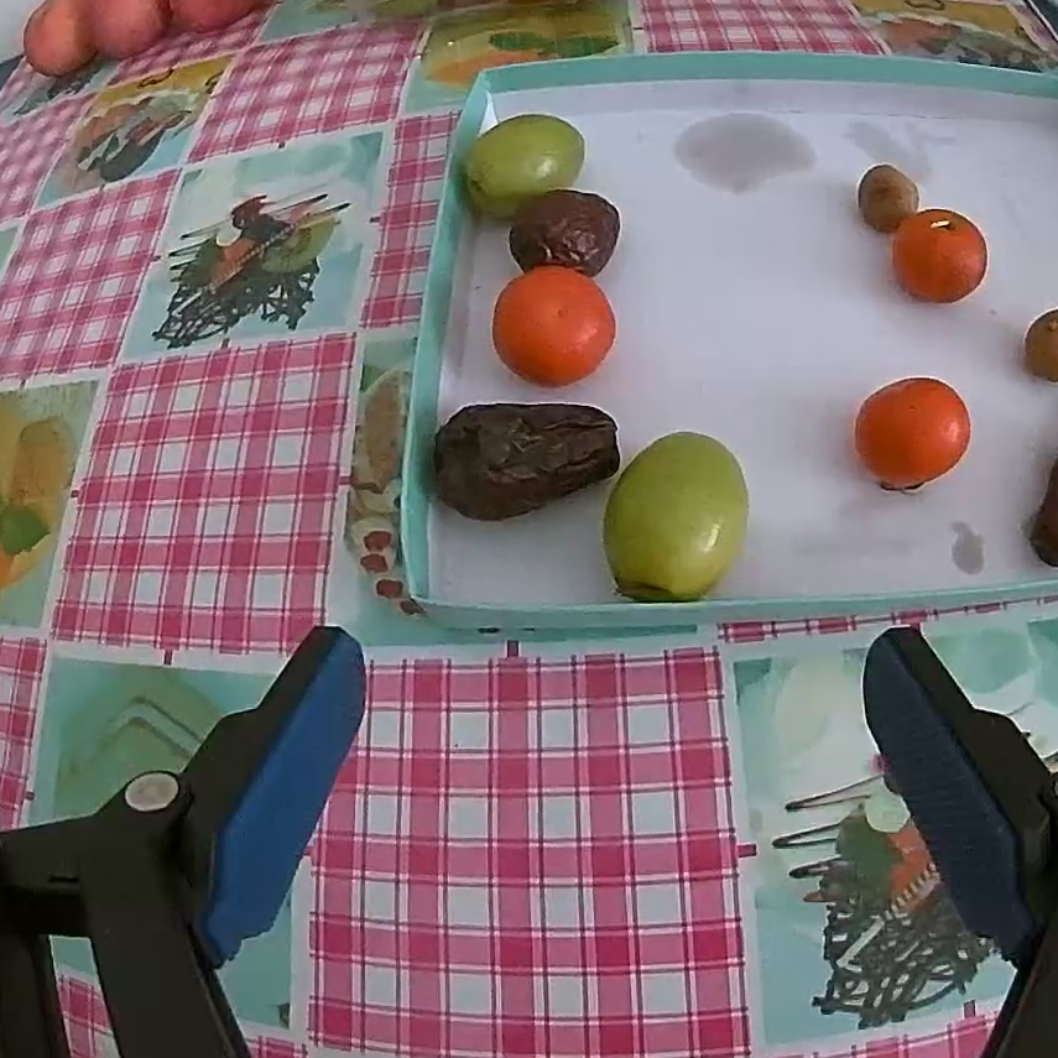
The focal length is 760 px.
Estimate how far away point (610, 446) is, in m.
0.23
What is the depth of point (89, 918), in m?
0.05
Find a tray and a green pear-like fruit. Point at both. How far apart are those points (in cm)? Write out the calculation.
Tray: pixel (760, 308), depth: about 26.6 cm
Green pear-like fruit: pixel (677, 510), depth: about 19.9 cm
Difference across the image: about 7.4 cm
Depth difference = 26.6 - 19.9 = 6.7 cm
Distance = sqrt(difference across the image^2 + depth difference^2) = sqrt(7.4^2 + 6.7^2) = 10.0 cm
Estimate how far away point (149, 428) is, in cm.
26.6
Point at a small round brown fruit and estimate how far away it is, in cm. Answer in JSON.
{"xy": [1056, 342], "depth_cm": 23.0}
